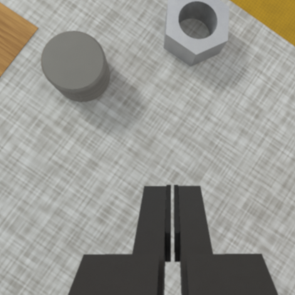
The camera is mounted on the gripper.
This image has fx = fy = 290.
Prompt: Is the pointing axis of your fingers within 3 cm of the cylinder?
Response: no

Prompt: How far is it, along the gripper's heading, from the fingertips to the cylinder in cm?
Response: ~4.2 cm

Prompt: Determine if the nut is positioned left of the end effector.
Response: no

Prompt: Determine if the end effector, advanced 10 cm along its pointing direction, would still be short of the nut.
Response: no

